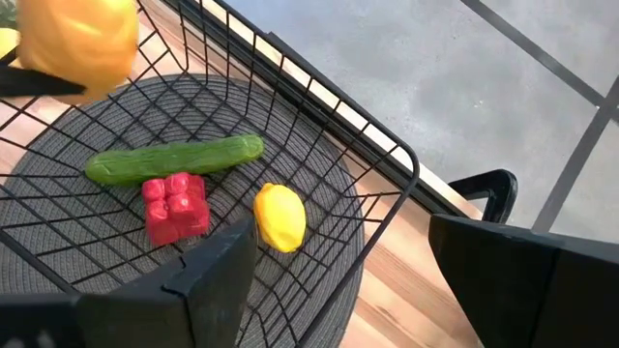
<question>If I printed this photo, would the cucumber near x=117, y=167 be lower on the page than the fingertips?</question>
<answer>no</answer>
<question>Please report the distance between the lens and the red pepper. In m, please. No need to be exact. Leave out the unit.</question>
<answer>0.27</answer>
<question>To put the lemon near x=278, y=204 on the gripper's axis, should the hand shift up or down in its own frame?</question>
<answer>down</answer>
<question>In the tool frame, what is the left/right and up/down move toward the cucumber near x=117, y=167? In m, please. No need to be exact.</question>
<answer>left: 0.20, down: 0.04</answer>
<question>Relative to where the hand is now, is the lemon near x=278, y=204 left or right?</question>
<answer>left</answer>
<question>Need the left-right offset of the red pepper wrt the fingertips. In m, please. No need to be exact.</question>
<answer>left: 0.13</answer>
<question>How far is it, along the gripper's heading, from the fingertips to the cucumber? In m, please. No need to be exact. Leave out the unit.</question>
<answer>0.18</answer>
